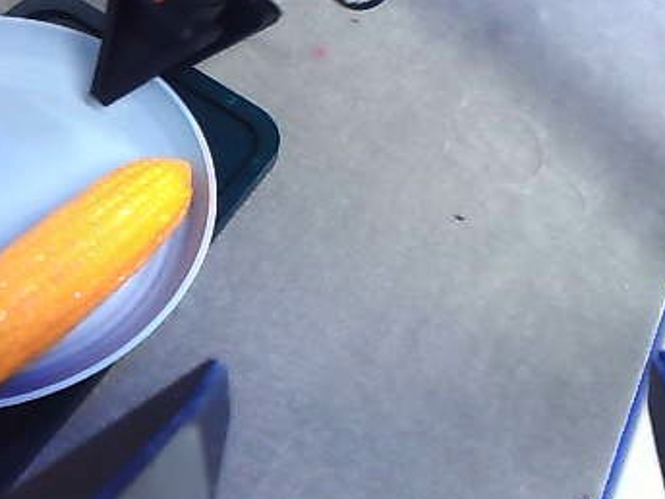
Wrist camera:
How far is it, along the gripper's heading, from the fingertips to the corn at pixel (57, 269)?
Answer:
9.1 inches
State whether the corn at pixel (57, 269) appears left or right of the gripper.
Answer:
left
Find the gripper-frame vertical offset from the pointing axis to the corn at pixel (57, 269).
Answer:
down by 4.0 inches
